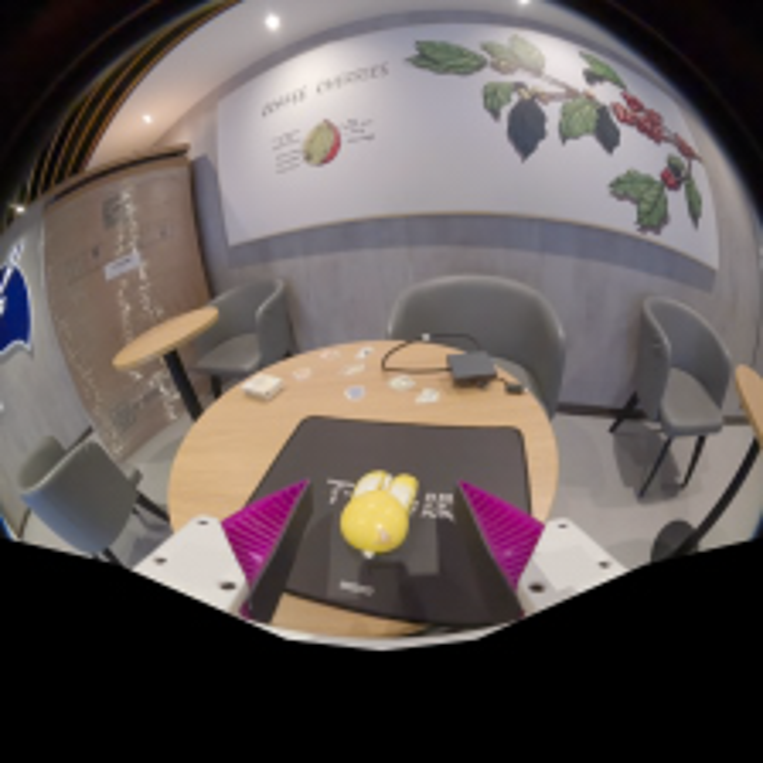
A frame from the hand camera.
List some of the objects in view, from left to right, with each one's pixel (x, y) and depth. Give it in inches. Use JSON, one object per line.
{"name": "round wooden table", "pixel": [165, 338], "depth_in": 37.0}
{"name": "round wooden table", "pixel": [226, 454], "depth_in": 14.6}
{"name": "gray chair", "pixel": [253, 328], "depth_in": 73.6}
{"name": "white sticker", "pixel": [355, 393], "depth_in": 18.6}
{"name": "yellow plush toy", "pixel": [376, 516], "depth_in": 9.0}
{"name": "white sticker", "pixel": [424, 396], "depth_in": 17.6}
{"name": "black mat", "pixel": [444, 573], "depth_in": 8.2}
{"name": "gray chair", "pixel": [512, 325], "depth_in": 42.9}

